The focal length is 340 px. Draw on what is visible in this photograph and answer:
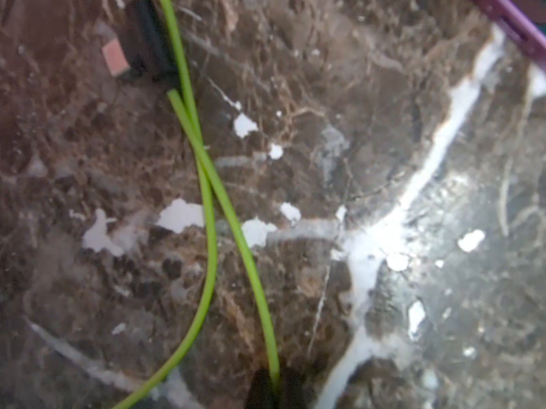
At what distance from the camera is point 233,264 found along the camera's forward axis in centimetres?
9.5

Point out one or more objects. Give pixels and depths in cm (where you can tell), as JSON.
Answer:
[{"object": "dark plug", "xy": [147, 37], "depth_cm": 8.5}, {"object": "table", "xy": [510, 319], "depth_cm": 9.2}, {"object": "green cord", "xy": [210, 227]}]

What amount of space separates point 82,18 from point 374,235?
0.310 ft

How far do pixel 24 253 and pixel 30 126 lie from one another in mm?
34

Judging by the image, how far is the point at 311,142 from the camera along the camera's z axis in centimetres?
9.0

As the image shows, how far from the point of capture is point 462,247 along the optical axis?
9.1 centimetres

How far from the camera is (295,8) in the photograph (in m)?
0.09

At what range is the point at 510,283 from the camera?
0.09 m

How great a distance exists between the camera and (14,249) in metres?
0.10

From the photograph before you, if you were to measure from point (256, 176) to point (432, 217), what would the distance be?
0.05 metres

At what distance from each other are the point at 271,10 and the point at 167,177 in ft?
0.16

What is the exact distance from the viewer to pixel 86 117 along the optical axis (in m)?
0.09

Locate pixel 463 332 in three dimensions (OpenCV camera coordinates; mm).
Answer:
(51, 32, 93)

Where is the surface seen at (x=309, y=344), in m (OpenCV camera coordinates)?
(0.010, 0.036, 0.097)

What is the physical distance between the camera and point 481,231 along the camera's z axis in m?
0.09
